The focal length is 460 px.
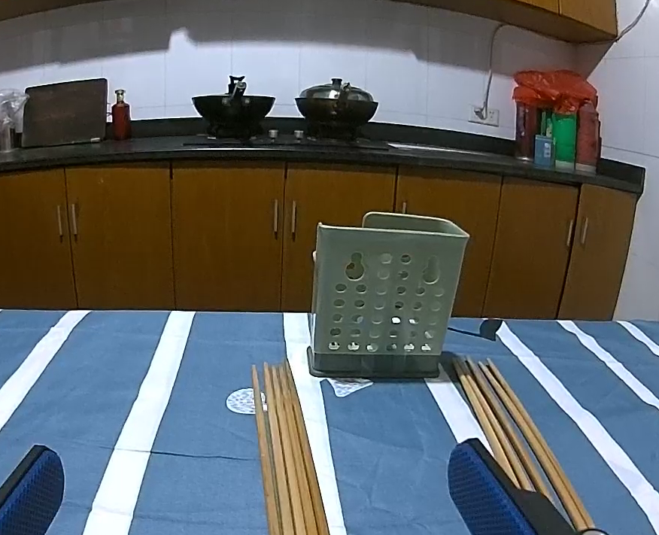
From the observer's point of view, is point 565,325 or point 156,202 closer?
point 565,325

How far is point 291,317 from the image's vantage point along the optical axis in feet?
1.767

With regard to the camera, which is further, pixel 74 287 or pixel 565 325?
pixel 74 287

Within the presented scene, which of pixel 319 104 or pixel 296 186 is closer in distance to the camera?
pixel 296 186

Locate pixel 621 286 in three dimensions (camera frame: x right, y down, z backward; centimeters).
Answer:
(137.3, 5.0, -185.4)

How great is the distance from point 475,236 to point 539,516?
1.680 m

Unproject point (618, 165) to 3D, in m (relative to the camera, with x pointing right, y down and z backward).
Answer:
(1.369, -0.501, -1.834)

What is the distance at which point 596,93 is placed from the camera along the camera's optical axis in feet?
6.389

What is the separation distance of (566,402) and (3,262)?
177.4 centimetres

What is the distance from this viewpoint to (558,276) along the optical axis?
1.780 metres

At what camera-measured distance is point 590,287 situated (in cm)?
182.2

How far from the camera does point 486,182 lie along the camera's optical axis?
5.306ft

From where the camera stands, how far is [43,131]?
1.747 metres

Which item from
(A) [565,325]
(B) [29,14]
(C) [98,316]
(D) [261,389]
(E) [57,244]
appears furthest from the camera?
(B) [29,14]

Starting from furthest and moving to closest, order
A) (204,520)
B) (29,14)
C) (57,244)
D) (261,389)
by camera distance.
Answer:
(29,14)
(57,244)
(261,389)
(204,520)

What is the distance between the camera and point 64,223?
1425 mm

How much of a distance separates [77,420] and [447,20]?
224.1 cm

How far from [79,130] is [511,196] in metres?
1.815

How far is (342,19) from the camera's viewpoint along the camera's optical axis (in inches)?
74.64

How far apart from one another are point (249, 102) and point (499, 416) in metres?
1.467

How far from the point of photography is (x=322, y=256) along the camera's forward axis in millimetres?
387

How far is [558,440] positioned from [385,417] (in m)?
0.158

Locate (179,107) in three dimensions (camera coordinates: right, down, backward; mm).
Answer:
(-639, -721, -1899)
